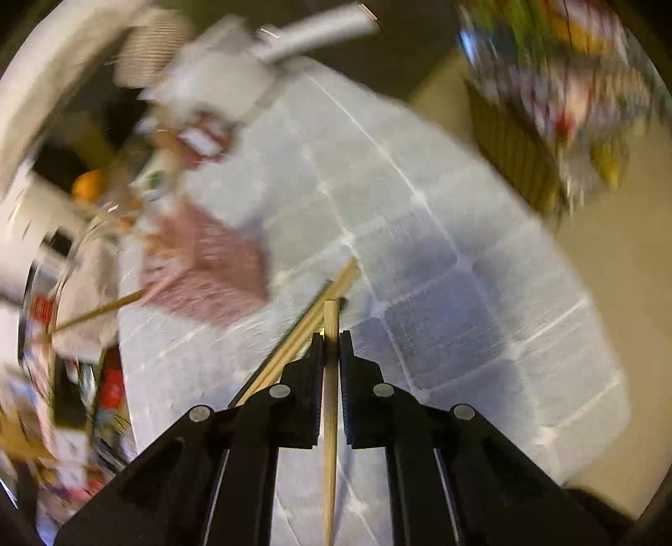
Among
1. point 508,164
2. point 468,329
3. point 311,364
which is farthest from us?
point 508,164

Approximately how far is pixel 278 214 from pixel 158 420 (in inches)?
12.39

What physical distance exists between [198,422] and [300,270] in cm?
17.5

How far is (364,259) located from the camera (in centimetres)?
20.3

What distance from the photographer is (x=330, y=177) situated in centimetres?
25.0

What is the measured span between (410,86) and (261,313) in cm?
80.6

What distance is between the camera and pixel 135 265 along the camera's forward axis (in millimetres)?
397

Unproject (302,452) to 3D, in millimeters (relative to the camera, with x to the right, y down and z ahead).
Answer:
(-23, 137, 169)

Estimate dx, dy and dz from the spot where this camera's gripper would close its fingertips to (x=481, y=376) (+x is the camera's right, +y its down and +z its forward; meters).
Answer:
(0.096, 0.027, 0.008)

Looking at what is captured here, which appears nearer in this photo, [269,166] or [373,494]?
[373,494]

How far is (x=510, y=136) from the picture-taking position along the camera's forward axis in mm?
326

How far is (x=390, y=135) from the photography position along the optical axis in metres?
0.235

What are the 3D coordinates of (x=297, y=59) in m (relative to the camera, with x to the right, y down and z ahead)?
(-0.073, -0.468, 0.404)

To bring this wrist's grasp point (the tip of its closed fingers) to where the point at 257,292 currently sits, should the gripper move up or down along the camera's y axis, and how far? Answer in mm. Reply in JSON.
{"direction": "up", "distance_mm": 23}

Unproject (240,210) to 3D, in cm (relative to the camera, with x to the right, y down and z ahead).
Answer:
(-11.2, -8.3, 29.8)

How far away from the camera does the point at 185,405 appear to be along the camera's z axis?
24.0cm

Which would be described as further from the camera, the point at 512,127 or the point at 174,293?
the point at 512,127

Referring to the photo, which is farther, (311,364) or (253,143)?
(253,143)

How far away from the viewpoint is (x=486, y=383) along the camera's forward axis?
0.440ft

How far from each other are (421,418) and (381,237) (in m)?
0.157

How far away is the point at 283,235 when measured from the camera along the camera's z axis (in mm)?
252

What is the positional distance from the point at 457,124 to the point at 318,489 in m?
0.803

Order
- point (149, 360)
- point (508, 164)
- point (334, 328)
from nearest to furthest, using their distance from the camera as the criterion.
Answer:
point (334, 328), point (149, 360), point (508, 164)

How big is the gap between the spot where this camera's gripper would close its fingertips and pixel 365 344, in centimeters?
5.7

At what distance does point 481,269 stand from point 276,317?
171 millimetres

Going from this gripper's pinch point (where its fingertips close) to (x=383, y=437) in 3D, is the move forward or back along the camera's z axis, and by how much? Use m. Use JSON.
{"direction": "back", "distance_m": 0.064}

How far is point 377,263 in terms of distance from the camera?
0.197 meters
